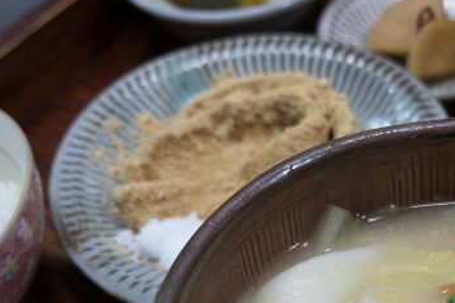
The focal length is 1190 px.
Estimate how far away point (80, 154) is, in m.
0.417
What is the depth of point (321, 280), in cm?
32.4
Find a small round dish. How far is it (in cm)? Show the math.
Location: (166, 97)
Endpoints: (53, 213), (371, 54)
Span in the image = √((371 − 53)² + (213 − 54)²) = 356 px
True span ≈ 12.9 cm
Distance = focal length × true span / span in the image = 1190 × 12.9 / 356 = 43.1 cm
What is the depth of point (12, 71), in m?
0.455
